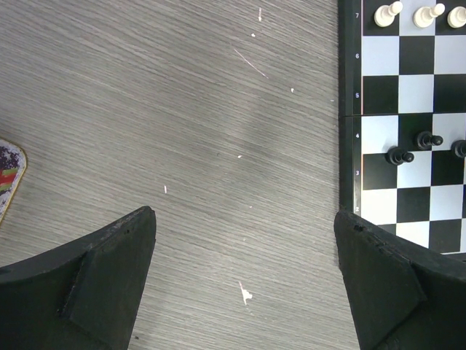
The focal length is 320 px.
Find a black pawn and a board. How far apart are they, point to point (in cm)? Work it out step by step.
Black pawn: pixel (398, 157), depth ≈ 26.6 cm
Board: pixel (461, 83), depth ≈ 26.7 cm
Difference in the image plane ≈ 8.4 cm
Depth difference = 26.7 - 26.6 = 0.1 cm
Total distance = √(difference in the image plane² + depth difference²) = √(8.4² + 0.1²) = 8.4 cm
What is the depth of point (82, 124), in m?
0.257
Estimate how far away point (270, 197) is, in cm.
28.0
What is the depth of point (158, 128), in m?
0.263
